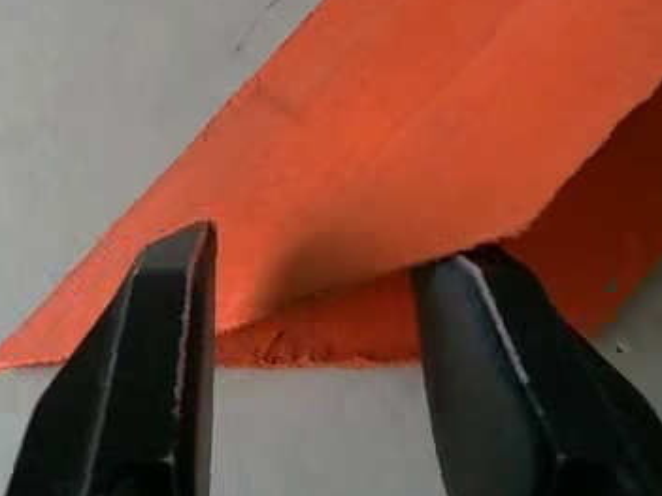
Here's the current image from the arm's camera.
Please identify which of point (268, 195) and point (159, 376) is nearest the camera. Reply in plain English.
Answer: Of point (268, 195) and point (159, 376), the shallower in depth is point (159, 376).
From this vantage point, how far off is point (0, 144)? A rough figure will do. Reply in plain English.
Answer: Measured from the camera, point (0, 144) is 142 mm away.
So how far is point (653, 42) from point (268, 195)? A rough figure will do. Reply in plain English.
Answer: The distance separating point (653, 42) and point (268, 195) is roughly 60 mm.
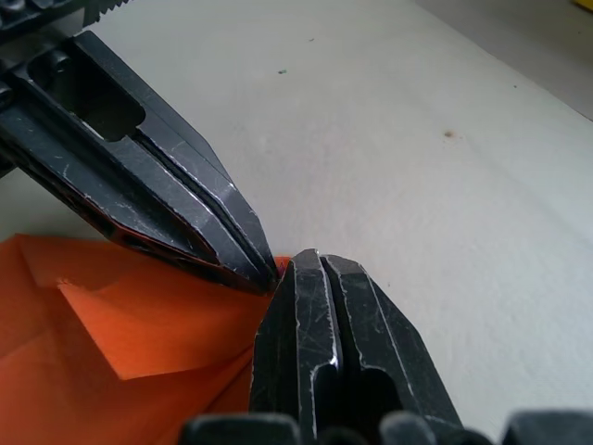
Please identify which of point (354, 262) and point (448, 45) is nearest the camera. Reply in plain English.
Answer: Of point (354, 262) and point (448, 45), the shallower in depth is point (354, 262).
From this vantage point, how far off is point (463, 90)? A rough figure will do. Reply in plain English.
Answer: Measured from the camera, point (463, 90) is 137 mm away.
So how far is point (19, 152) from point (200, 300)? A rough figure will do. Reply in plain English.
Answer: The distance separating point (19, 152) and point (200, 300) is roughly 55 mm.
